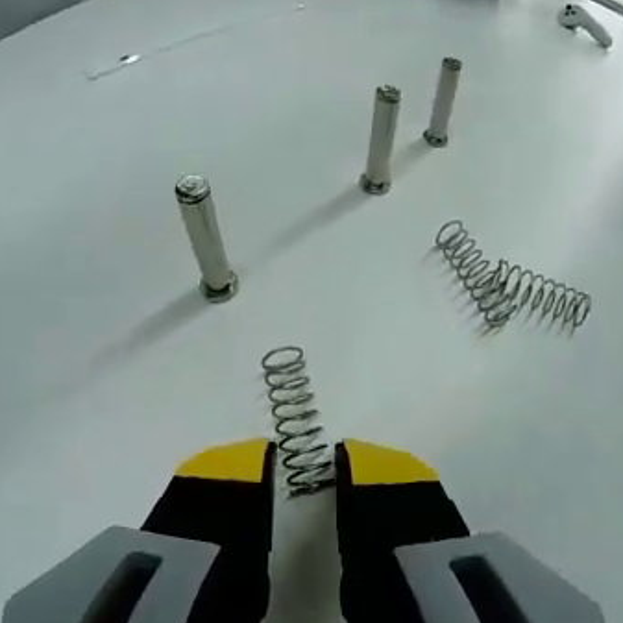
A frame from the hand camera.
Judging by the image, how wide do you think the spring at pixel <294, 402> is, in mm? Around 17 mm across.
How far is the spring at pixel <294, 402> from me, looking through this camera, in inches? 5.4 in or so.
